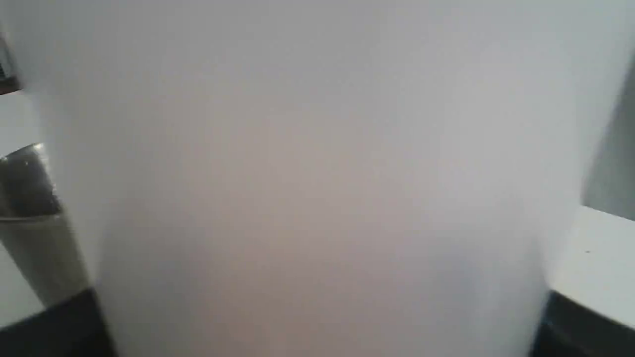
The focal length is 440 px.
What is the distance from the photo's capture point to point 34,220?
178mm

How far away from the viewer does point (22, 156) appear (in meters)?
0.22

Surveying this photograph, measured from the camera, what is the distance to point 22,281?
311mm

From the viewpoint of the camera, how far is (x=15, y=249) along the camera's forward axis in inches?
7.36

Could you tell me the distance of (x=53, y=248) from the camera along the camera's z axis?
0.18m

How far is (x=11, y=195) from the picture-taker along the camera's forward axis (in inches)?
8.40
